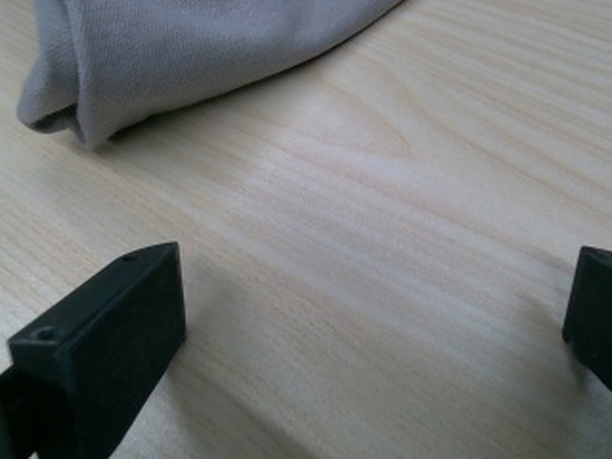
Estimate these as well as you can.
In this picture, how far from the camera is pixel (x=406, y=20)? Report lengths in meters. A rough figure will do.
0.15 m.
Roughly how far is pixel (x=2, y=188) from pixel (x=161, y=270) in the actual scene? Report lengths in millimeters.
80 mm.
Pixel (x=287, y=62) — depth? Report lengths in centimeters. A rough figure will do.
13 cm.
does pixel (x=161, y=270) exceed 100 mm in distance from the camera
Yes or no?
No.
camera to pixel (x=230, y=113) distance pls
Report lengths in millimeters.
133 mm.
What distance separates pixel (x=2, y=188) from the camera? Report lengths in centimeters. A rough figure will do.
12 cm.
